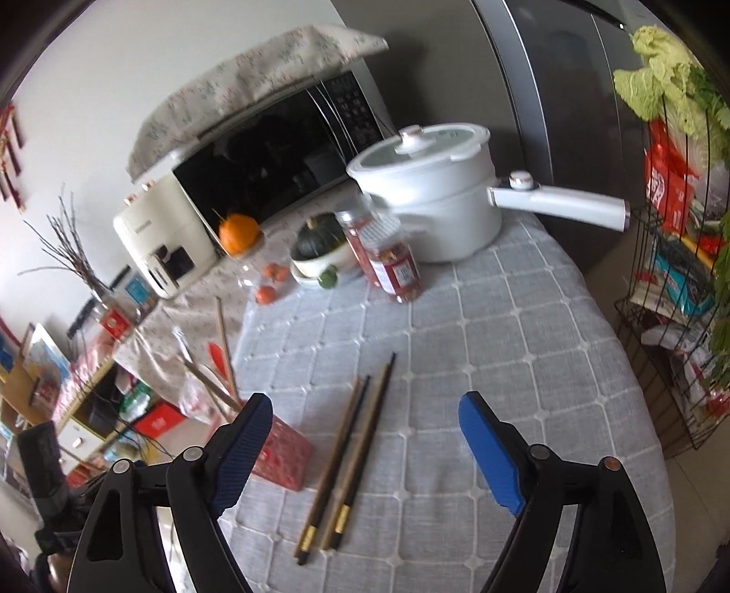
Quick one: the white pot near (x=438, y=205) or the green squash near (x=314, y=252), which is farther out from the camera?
the green squash
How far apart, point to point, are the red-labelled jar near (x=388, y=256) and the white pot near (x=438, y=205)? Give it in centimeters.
9.8 cm
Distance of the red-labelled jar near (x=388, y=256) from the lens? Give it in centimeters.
35.4 cm
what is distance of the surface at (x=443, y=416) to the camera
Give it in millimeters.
276 mm
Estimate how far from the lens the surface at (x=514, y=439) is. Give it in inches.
3.0 in
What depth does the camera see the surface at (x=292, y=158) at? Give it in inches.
20.2 in
